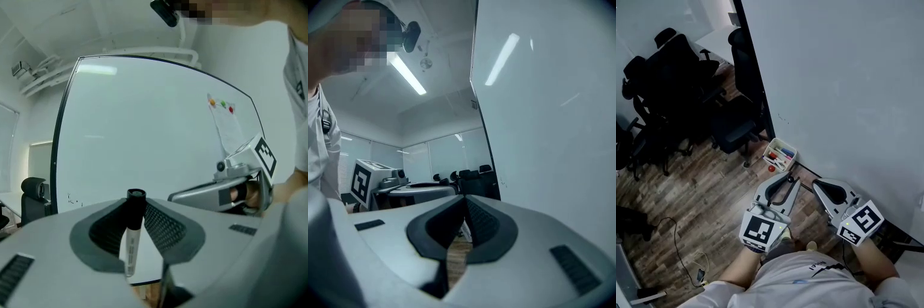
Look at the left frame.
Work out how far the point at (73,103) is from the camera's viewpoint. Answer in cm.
About 21.5 cm

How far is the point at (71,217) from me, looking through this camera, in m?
About 0.053 m

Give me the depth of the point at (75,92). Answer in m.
About 0.220 m

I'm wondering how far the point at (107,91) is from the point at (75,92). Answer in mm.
About 110 mm

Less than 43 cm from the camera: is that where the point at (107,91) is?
Yes

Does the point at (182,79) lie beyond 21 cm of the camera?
Yes

